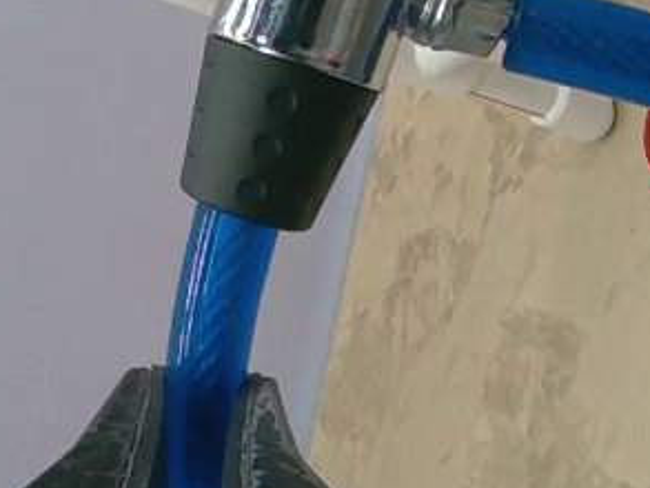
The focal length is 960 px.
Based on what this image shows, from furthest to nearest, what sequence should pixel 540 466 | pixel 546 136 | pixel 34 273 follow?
1. pixel 34 273
2. pixel 546 136
3. pixel 540 466

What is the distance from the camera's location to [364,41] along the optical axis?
10.8cm

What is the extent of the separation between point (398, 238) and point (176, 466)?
675 mm

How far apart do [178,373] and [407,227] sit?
661 mm

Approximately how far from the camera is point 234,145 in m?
0.113

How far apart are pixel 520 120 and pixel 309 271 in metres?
0.265

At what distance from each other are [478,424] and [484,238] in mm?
133

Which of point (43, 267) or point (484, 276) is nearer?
point (484, 276)

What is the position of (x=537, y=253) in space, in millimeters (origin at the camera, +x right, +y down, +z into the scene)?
(139, 6, 644)

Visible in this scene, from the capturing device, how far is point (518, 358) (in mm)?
637

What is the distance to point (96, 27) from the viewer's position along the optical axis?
768mm

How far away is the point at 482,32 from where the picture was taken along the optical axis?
4.41 inches

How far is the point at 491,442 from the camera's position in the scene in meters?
0.642

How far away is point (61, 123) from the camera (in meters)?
0.758

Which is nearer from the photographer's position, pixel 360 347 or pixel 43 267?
pixel 43 267

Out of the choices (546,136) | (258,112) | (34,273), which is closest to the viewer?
(258,112)

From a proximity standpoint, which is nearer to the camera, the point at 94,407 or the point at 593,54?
the point at 593,54

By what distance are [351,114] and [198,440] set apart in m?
0.049

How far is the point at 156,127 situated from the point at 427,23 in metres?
0.705

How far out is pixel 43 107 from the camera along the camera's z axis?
751 mm

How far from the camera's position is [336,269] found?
2.891ft

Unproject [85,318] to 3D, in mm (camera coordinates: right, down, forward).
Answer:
(-198, 61, 773)

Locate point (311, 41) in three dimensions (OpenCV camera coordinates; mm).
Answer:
(-2, -23, 106)
